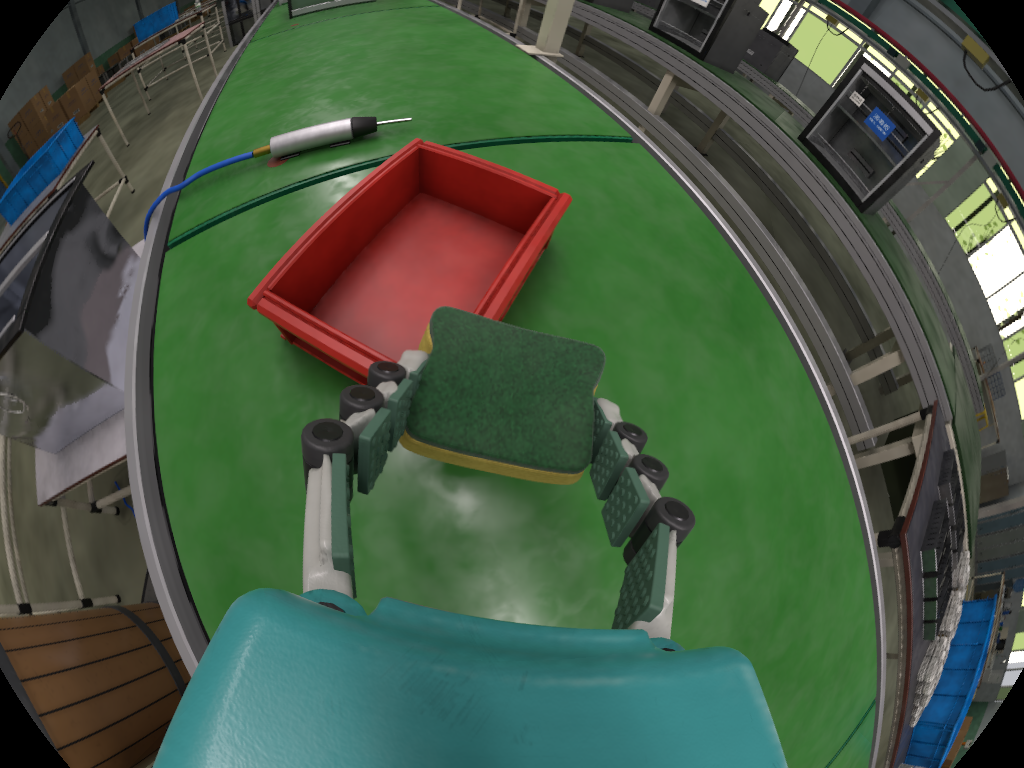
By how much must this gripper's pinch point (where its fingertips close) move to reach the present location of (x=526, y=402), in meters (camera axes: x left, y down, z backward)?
(-0.008, -0.004, -0.003)

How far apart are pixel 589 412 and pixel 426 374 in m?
0.071

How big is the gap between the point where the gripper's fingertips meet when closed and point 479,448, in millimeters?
20

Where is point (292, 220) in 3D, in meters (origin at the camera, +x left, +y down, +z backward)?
(0.249, -0.186, -0.317)

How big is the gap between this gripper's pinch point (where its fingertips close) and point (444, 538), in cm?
14.8

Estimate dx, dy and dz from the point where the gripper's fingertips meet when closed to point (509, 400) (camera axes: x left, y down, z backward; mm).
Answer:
(-1, -5, -2)

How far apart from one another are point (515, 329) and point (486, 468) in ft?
0.221

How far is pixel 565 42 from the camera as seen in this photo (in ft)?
8.795

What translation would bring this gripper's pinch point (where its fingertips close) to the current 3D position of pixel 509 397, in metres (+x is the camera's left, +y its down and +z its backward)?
(-0.001, -0.006, -0.003)

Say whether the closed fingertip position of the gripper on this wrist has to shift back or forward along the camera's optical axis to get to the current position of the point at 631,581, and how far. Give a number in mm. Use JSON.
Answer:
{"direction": "back", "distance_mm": 66}

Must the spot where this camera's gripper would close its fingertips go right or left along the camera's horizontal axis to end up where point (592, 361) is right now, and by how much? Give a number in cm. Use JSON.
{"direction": "right", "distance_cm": 4.0}

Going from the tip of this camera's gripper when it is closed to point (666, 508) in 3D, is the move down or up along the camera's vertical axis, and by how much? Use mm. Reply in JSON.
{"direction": "down", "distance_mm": 25}

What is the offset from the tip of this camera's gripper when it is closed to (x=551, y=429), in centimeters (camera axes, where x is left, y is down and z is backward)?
(-1.8, 0.7, 0.3)

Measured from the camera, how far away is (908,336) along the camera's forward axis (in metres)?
0.763

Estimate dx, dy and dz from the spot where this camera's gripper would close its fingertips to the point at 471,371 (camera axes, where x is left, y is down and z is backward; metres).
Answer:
(0.016, -0.017, -0.002)

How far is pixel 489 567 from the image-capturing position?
0.792 ft

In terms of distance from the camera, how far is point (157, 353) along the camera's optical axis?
23.7 cm

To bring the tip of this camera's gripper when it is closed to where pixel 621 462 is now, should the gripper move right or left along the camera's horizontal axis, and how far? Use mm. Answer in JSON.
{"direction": "right", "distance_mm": 41}

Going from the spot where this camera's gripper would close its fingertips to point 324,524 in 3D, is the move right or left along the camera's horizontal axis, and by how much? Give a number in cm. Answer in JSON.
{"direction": "left", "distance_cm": 3.6}
